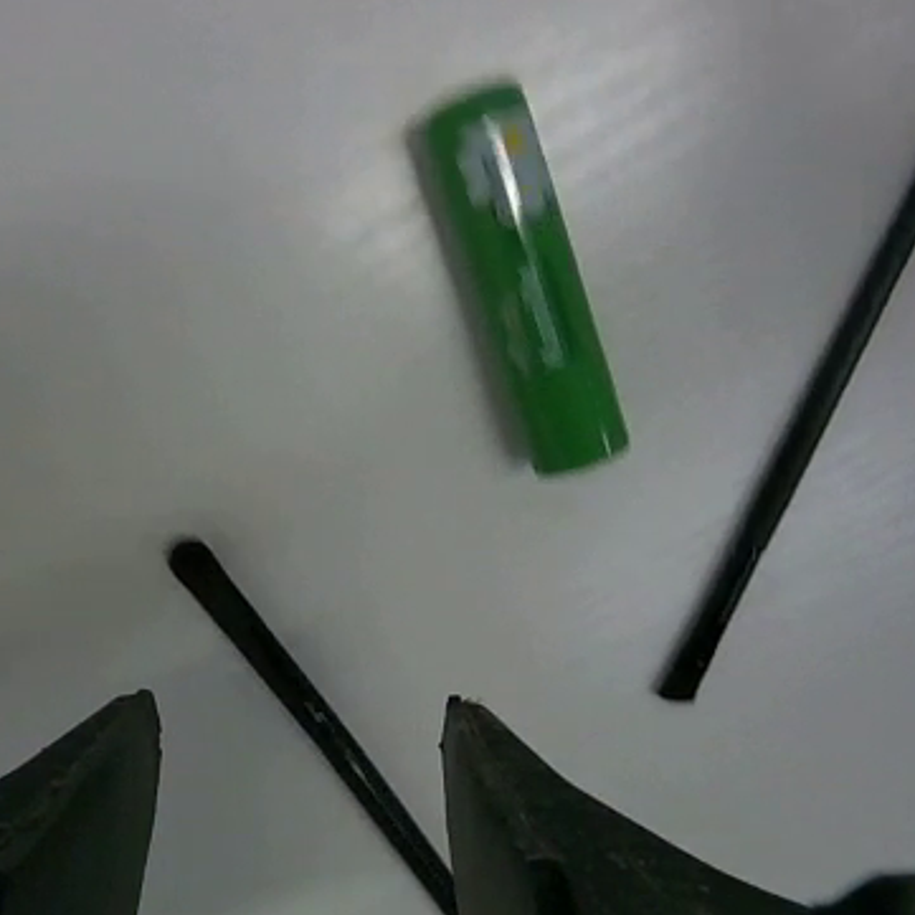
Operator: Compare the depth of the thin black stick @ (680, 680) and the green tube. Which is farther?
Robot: thin black stick
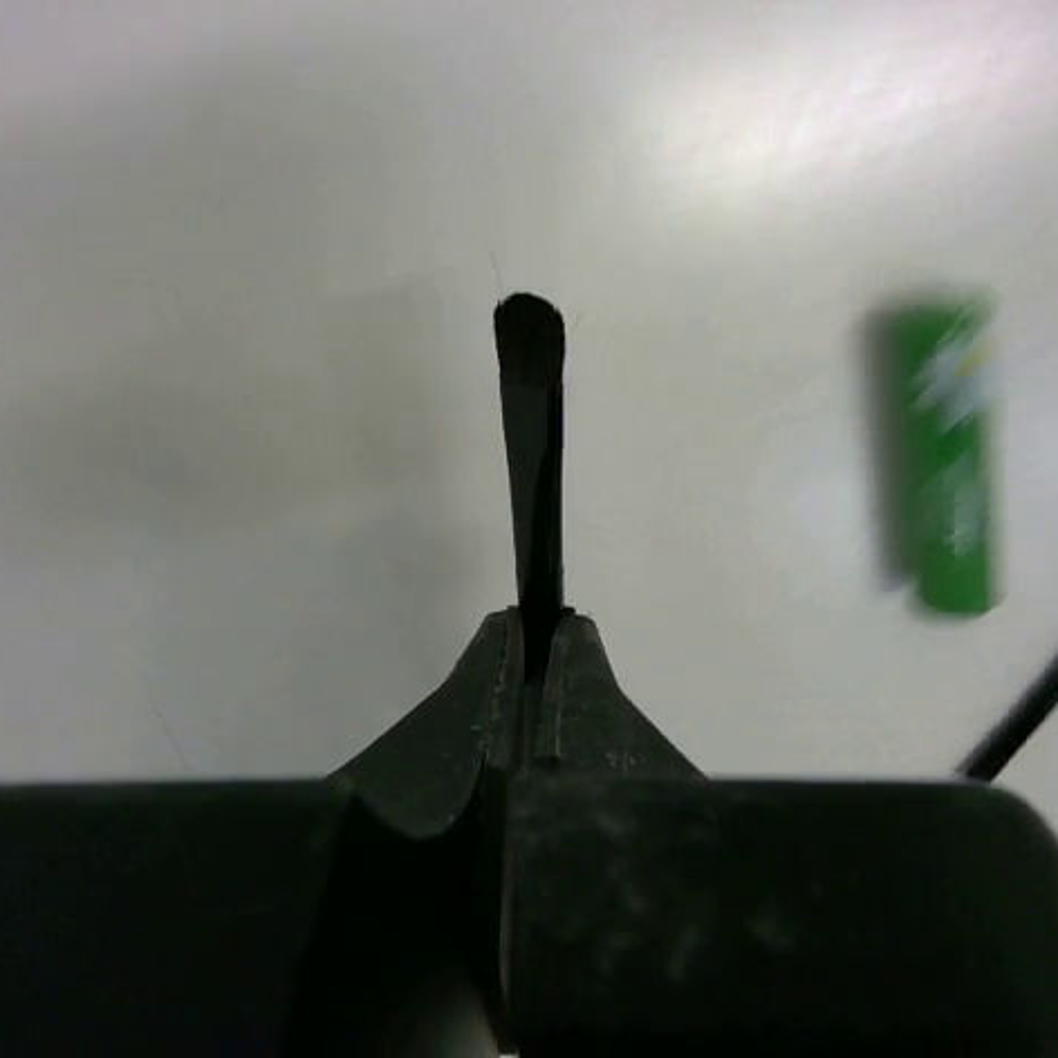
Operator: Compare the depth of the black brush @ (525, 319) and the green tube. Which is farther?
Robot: green tube
